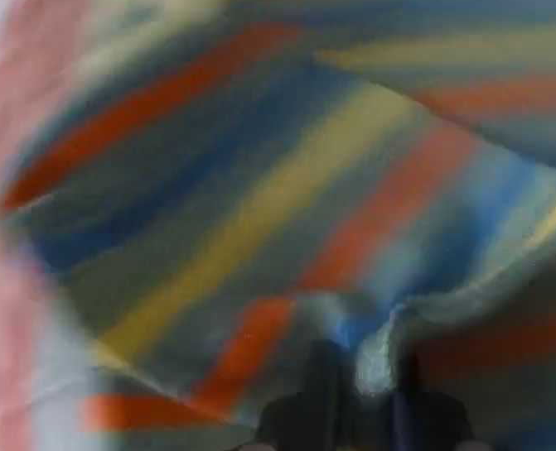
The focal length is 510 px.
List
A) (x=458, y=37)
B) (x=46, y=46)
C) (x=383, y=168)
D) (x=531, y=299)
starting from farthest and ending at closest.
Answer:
(x=46, y=46), (x=458, y=37), (x=383, y=168), (x=531, y=299)

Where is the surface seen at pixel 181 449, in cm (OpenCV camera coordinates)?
(-2.8, 6.1, 12.9)

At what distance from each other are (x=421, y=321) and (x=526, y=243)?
4.1 centimetres

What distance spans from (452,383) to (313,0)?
0.537ft

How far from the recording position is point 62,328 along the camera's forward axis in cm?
15.2

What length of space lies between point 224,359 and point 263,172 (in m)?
0.061

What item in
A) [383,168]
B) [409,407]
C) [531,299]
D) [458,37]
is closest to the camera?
[409,407]

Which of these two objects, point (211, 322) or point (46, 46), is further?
point (46, 46)

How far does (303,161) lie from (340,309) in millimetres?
51

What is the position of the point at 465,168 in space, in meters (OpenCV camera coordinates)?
(0.058, -0.018, 0.150)

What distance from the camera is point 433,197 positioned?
5.80 inches

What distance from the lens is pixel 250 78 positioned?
0.588 ft

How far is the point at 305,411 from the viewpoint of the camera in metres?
0.090

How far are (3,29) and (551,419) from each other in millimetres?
305

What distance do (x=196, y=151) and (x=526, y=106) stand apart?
0.115 metres

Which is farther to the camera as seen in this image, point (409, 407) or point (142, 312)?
point (142, 312)

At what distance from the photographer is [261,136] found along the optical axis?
0.169m

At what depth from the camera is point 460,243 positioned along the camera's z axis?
13.8cm

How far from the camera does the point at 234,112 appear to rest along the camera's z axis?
17.4cm

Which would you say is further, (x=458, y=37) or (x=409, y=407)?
(x=458, y=37)

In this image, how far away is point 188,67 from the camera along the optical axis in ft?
0.597

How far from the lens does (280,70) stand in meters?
0.181

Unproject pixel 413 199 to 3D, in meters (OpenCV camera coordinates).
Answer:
(0.040, -0.008, 0.148)
